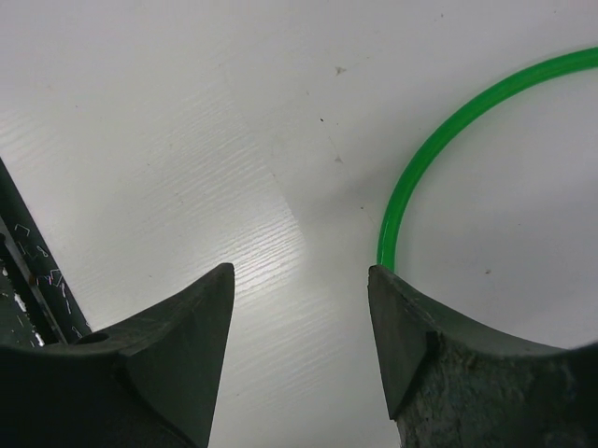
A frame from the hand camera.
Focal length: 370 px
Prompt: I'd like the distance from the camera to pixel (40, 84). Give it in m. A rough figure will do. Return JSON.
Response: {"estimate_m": 0.28}

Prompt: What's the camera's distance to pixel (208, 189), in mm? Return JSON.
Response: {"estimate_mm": 271}

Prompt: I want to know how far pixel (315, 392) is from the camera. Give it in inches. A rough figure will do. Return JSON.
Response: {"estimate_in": 11}

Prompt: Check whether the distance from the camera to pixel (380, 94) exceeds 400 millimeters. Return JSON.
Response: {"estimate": false}

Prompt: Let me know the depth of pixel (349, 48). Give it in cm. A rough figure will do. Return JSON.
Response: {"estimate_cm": 25}

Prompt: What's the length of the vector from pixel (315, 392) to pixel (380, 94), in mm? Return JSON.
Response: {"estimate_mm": 221}

